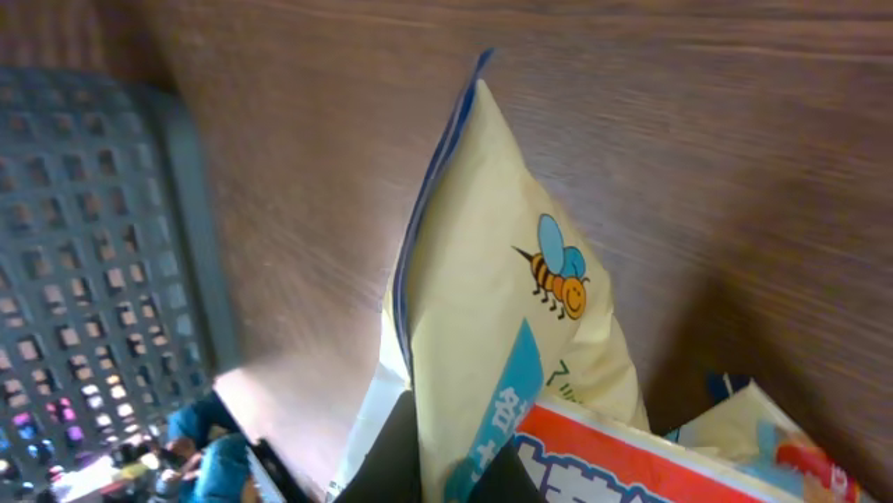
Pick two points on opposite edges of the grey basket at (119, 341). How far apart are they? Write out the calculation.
Physical span ≈ 34.5 cm
Edges: (118, 83), (118, 442)
Apparent span = 442 - 83 = 359 px
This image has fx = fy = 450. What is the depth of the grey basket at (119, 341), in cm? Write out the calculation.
Distance = focal length * physical span / apparent span = 450 * 34.5 / 359 = 43.2 cm
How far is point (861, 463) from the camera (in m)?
0.113
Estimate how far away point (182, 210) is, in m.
0.439
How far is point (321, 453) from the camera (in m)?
0.422
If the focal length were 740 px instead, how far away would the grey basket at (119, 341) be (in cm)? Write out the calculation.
Distance = focal length * physical span / apparent span = 740 * 34.5 / 359 = 71.1 cm
